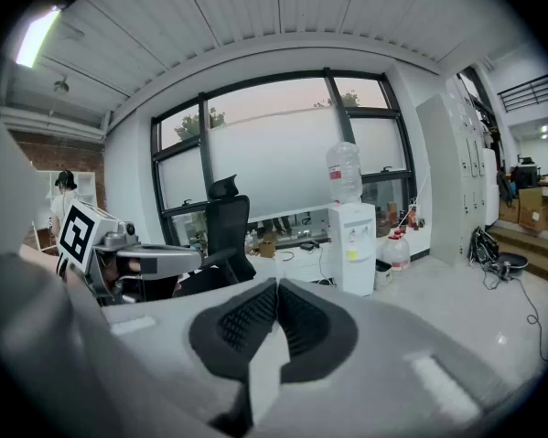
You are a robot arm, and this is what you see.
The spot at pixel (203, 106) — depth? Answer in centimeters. roughly 140.8 cm
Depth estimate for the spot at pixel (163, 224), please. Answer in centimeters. roughly 175.6 cm
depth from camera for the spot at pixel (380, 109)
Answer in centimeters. roughly 124.3 cm
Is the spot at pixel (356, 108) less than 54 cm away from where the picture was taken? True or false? false
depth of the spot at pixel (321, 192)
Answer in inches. roughly 62.7 in
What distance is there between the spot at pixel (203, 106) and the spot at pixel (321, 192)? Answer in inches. roughly 76.2 in
